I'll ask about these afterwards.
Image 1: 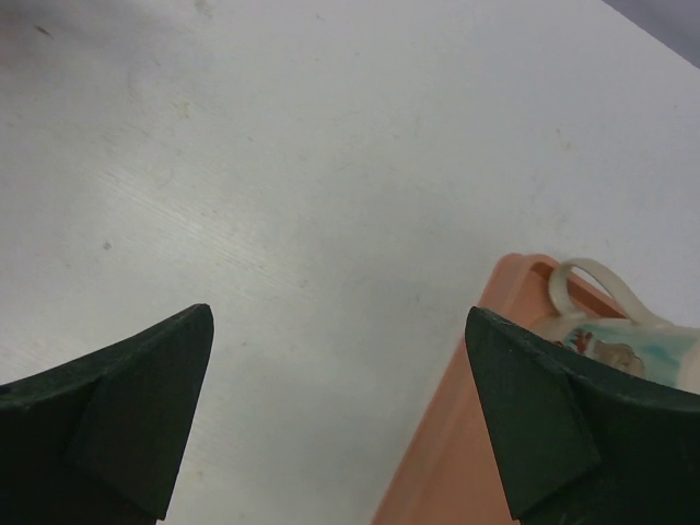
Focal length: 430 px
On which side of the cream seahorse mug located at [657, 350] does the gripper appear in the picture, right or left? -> left
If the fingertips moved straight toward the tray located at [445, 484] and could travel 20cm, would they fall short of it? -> yes
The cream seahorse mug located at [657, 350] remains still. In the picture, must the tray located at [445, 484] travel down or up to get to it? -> up
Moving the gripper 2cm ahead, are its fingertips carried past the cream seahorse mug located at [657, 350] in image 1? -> no
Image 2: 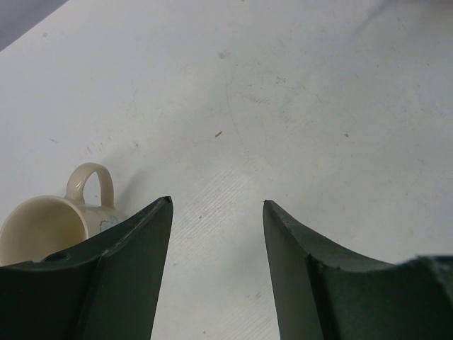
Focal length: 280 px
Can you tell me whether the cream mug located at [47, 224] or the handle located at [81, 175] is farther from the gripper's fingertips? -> cream mug
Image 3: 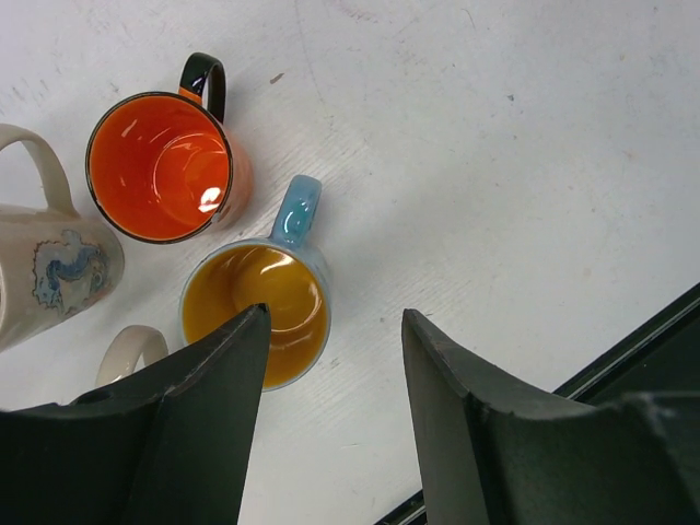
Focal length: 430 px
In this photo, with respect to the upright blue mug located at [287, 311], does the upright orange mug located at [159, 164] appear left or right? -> left
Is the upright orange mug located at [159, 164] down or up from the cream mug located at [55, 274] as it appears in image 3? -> up
